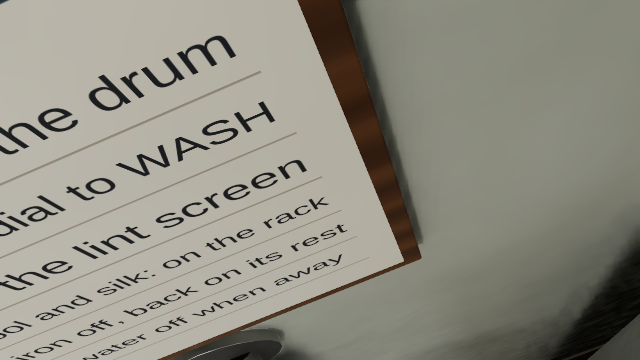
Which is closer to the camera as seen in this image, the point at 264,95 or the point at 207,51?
the point at 207,51

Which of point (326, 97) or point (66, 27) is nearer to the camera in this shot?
point (66, 27)

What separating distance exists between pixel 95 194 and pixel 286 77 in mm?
105

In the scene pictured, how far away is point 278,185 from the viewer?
0.314 m

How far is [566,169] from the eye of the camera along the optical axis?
473 millimetres

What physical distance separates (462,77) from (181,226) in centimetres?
17.0

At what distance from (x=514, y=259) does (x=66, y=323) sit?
47.2 cm

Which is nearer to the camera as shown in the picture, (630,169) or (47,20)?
(47,20)

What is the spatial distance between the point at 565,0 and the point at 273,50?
0.152m

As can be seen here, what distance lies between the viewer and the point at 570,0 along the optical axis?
284mm

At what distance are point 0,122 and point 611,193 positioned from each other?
1.737ft

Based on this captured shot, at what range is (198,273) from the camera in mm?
379

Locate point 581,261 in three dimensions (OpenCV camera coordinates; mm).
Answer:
(343, 107, 773)

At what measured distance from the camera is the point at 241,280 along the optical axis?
0.413 metres

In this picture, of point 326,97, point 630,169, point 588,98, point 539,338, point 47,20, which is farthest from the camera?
point 539,338

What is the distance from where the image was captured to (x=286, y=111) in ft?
0.853

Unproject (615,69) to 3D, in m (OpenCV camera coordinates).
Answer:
(0.179, -0.067, 0.357)

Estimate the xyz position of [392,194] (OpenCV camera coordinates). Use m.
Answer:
(0.046, 0.009, 0.370)

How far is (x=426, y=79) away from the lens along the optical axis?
0.993ft

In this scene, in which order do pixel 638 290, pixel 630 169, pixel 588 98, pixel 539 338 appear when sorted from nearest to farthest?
1. pixel 588 98
2. pixel 630 169
3. pixel 638 290
4. pixel 539 338

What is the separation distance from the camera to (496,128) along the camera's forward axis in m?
0.374

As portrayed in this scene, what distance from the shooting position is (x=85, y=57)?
7.81 inches

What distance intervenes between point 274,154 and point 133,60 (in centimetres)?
9.6
